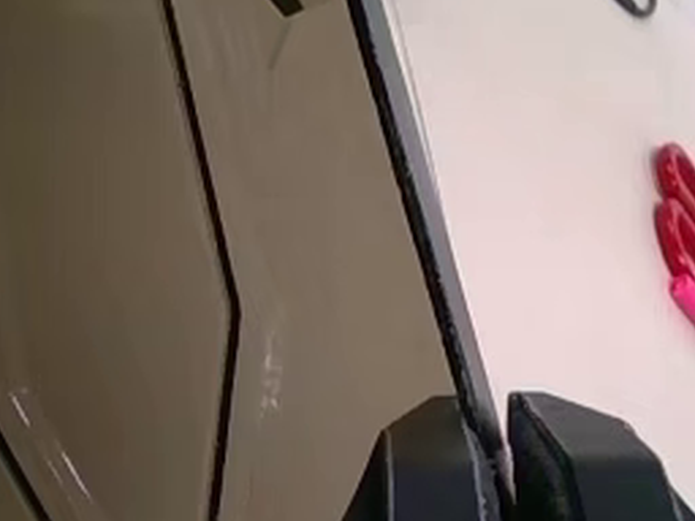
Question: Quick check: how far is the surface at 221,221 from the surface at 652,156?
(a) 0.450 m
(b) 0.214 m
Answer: a

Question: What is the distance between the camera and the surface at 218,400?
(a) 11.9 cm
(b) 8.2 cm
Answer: a

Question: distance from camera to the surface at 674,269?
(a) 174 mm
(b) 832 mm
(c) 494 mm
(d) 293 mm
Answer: c

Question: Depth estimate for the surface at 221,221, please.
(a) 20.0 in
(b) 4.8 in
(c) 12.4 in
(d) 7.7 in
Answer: b

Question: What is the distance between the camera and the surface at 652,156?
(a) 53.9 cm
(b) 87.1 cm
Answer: a

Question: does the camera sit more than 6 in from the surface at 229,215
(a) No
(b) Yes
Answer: a

